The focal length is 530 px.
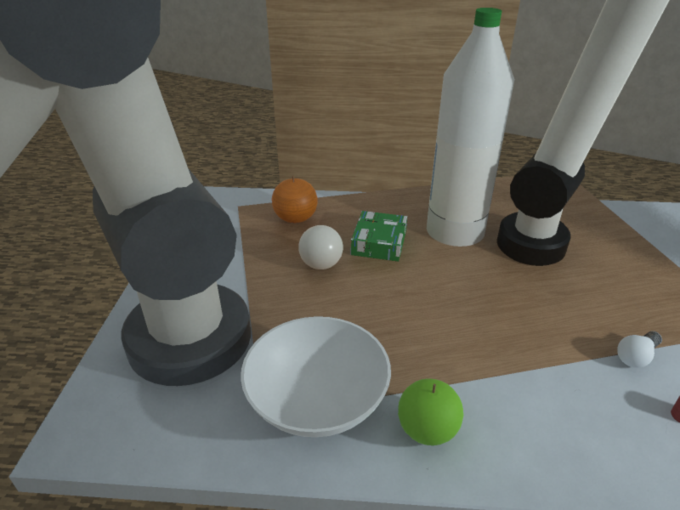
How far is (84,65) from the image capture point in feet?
1.204

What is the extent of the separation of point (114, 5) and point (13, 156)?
0.151m

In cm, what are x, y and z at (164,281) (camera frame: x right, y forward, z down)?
(-16.3, 49.2, 2.5)

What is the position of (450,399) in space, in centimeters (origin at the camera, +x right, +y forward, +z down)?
(10.1, 48.8, 13.3)

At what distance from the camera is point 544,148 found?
26.30 inches

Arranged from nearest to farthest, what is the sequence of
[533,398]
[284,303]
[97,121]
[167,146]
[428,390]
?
[97,121] → [167,146] → [428,390] → [533,398] → [284,303]

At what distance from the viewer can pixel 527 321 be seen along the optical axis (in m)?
0.647

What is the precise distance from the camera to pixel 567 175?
2.189 feet

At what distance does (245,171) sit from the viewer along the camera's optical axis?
113.38 inches

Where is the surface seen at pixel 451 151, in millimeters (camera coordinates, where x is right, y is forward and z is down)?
(147, 698, -136)

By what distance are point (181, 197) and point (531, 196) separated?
45.0 cm

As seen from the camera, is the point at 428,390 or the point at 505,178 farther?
the point at 505,178

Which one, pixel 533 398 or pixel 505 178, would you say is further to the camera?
pixel 505 178

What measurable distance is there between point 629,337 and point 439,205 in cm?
29.6

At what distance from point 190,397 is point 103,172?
0.251 metres

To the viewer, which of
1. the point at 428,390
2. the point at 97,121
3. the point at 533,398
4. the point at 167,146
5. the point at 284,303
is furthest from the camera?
the point at 284,303

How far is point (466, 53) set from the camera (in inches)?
25.31

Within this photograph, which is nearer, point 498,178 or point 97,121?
point 97,121

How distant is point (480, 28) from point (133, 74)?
1.353ft

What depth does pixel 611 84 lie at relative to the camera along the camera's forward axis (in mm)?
588

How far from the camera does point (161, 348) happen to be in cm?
56.6

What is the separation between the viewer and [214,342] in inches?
22.54

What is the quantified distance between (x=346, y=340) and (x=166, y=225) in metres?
0.232
